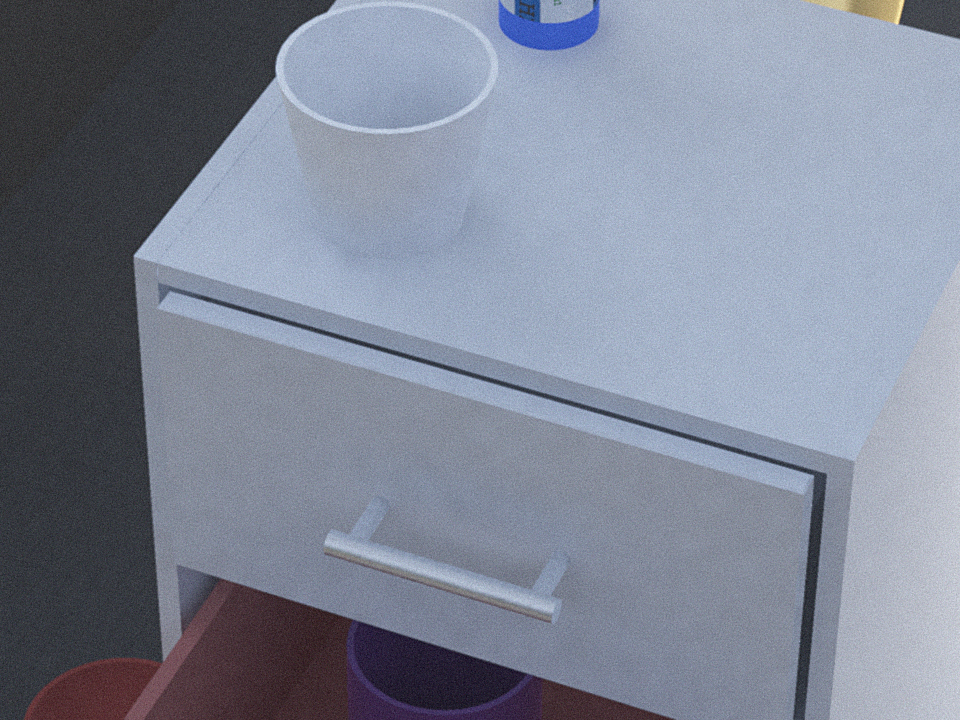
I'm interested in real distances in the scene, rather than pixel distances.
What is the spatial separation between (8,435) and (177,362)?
0.67m

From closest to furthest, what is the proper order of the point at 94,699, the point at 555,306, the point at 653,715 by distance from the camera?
the point at 555,306, the point at 653,715, the point at 94,699

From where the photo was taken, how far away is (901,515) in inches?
61.21

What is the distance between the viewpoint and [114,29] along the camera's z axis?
7.968ft

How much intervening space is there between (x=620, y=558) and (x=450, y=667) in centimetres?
24.4

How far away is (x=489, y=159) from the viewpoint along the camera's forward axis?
1574mm

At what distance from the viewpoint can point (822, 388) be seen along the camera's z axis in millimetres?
1463

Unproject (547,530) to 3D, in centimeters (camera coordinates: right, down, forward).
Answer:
(2.8, 7.0, 150.6)

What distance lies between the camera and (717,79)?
161.9 centimetres

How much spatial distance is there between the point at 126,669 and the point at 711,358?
0.60 metres

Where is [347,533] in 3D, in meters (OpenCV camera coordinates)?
(-0.056, 0.074, 1.557)

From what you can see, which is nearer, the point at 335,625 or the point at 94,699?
the point at 335,625

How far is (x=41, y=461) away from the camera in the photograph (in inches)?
85.18

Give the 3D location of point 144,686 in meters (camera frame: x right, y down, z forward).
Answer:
(-0.182, 0.177, 1.987)

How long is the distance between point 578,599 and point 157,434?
20.2cm

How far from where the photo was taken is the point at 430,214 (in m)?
1.51

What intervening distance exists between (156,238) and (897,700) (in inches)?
16.07

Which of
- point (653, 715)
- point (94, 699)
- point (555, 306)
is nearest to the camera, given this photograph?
point (555, 306)

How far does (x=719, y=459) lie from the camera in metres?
1.45

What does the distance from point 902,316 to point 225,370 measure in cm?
28.1

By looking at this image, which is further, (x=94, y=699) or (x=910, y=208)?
(x=94, y=699)

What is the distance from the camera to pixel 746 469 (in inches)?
56.89
